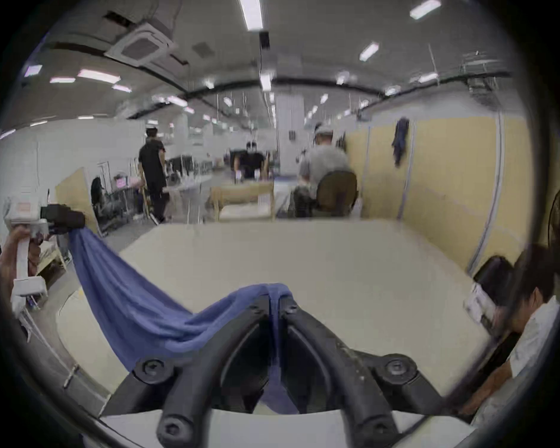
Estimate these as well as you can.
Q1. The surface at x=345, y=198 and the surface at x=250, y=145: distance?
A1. Around 2.36 m.

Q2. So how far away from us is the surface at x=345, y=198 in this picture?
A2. Around 1.48 m.

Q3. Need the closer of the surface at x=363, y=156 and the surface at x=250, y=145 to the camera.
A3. The surface at x=363, y=156.

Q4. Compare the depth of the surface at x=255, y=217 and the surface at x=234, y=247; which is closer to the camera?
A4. The surface at x=234, y=247.

